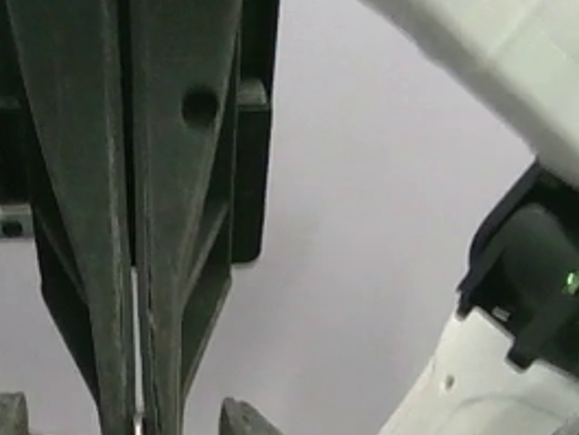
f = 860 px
> What's the distance from my viewpoint to the surface at column 158, row 193? Roughly is fine.
18 cm
> I'm wondering how far the surface at column 446, row 136 is from the surface at column 261, row 320. Roughly is fine.
21 cm
> Based on this photo, what's the distance between the surface at column 272, row 412 and the surface at column 158, row 193? Roughly is fine.
61 cm
> Calculate the distance from the surface at column 114, row 173 to the surface at column 376, row 51. Roughly is fine.
52 cm
> What distance is the surface at column 272, row 412 from the camera at? Roughly is fine.
76 cm
> Which of the surface at column 114, row 173 and the surface at column 446, row 136 is the camera farther from?
the surface at column 446, row 136
> I want to know how far the surface at column 359, row 431 is from the camera. Roughly is fine.
78 cm
